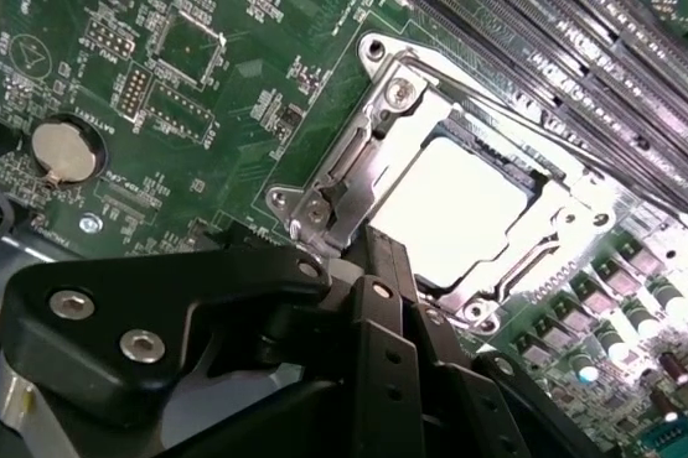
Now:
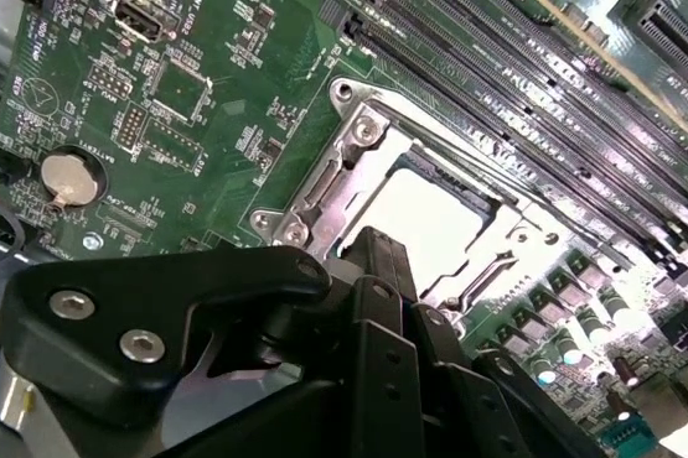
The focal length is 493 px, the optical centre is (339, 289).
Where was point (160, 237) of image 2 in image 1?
[165, 218]
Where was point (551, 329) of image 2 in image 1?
[594, 321]
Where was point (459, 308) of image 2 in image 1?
[495, 298]
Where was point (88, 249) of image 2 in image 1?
[86, 232]
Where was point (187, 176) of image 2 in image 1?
[196, 148]
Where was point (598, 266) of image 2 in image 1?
[650, 251]
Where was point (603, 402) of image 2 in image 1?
[645, 402]
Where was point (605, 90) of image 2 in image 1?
[675, 45]
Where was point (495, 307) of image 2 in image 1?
[533, 296]
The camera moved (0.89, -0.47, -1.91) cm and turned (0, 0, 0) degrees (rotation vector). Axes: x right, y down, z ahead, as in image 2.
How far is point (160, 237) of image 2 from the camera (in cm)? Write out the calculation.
Match in image 1: (165, 218)
Lens distortion: small
With the camera's turn undone = (165, 218) rotated by (0, 0, 0) degrees = (165, 218)
Shift in y = 218 − 237 = -19 px
Pixels from centre = 218 − 289 = -71 px
Depth = (focal length × move down − pixels from centre × move ahead) ÷ shift = (493 × (-0.47) − (-71) × (-1.91)) ÷ (-19) = (-231.71 − 135.61) ÷ (-19) = -367.32 ÷ (-19) = 19.3 cm
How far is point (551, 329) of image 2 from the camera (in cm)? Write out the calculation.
Match in image 1: (594, 321)
Lens distortion: small
With the camera's turn undone = (594, 321) rotated by (0, 0, 0) degrees = (594, 321)
Shift in x = 594 − 551 = 43 px
Pixels from centre = 594 − 339 = 255 px
Depth = (focal length × move right − pixels from centre × move ahead) ÷ shift = (493 × 0.89 − 255 × (-1.91)) ÷ 43 = (438.77 − (-487.05)) ÷ 43 = 925.82 ÷ 43 = 21.5 cm
